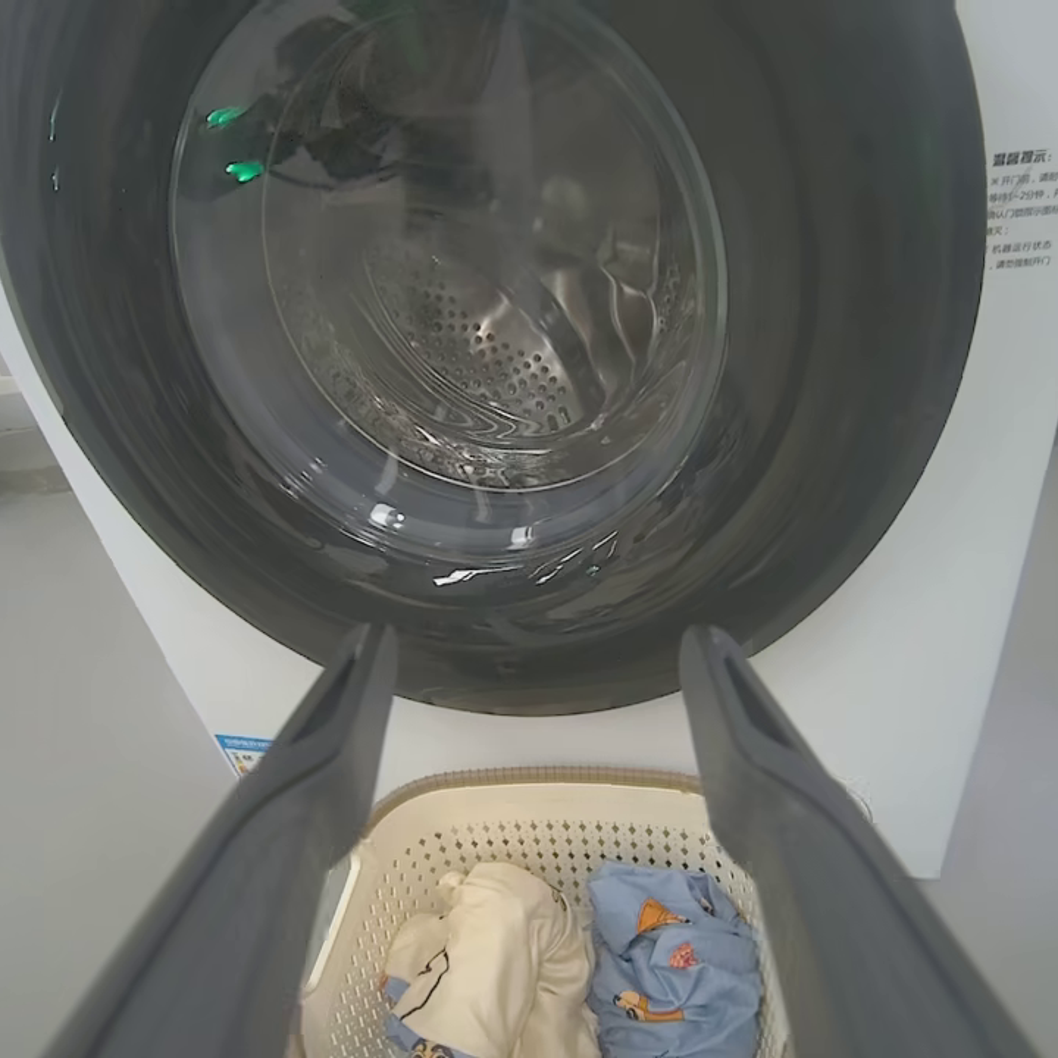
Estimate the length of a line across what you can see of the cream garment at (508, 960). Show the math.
Physical size ≈ 14.6 cm
Opposite edges: (387, 960), (591, 960)
Apparent size = 591 − 387 = 204 px
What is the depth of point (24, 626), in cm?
114.0
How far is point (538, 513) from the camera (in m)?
0.46
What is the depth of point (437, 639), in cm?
45.5
